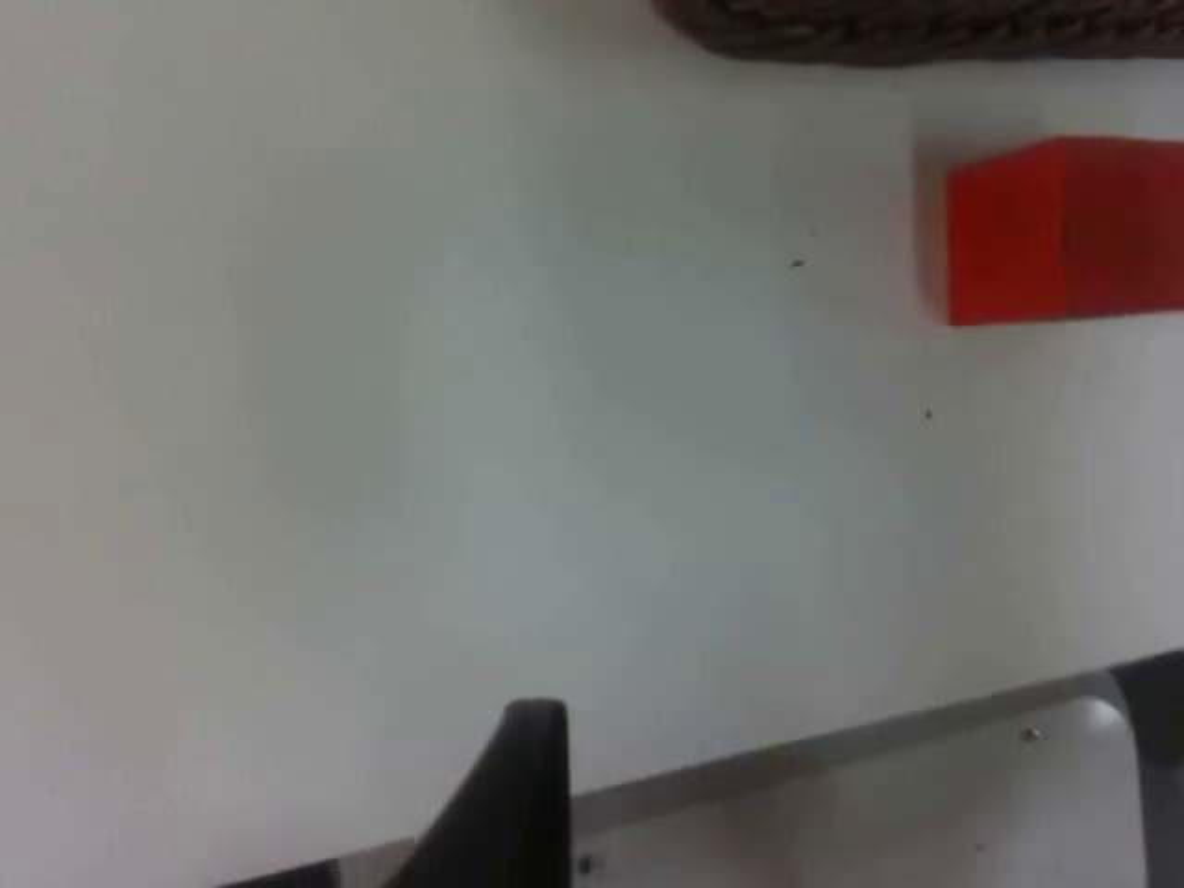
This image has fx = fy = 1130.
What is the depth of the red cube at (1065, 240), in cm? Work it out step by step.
Real span ≈ 5.0 cm
Edges: (1063, 137), (1068, 317)
Apparent span = √((1068 − 1063)² + (317 − 137)²) = 180 px
Depth = focal length × real span ÷ apparent span = 1130 × 5.0 ÷ 180 = 31.4 cm
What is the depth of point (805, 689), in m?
0.349
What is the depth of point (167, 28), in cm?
28.4
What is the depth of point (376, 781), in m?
0.306
